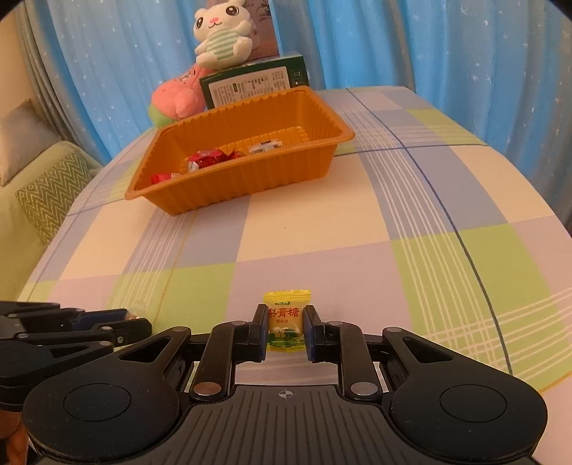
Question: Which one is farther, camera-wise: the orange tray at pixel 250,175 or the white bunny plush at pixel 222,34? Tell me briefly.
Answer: I think the white bunny plush.

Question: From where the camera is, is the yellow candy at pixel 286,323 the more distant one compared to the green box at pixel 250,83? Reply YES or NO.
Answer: NO.

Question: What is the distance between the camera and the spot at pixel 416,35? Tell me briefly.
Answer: I'd estimate 0.498m.

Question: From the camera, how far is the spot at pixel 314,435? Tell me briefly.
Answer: Somewhere near 0.043m.

